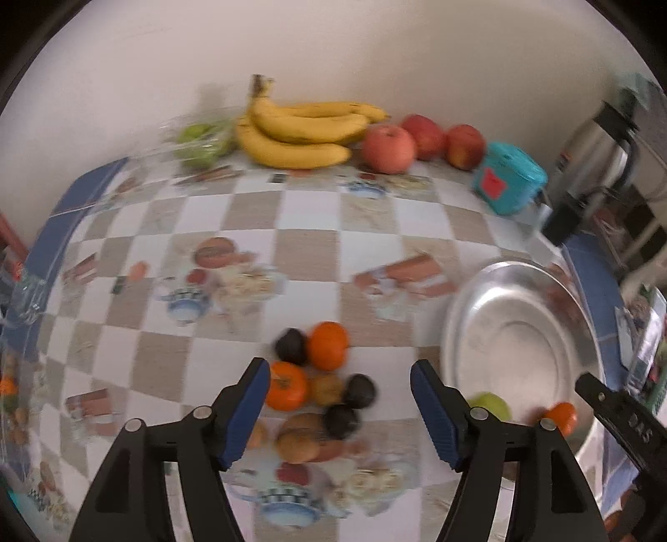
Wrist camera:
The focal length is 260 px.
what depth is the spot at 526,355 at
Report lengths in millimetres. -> Around 209 millimetres.
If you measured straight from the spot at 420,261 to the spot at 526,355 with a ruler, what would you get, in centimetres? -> About 15.5 centimetres, straight-line.
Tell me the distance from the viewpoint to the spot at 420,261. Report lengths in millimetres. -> Its depth is about 252 millimetres.
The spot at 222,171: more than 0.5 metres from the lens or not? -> nope
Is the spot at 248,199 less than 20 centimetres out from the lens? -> nope
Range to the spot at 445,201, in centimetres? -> Somewhere near 30.1 centimetres.
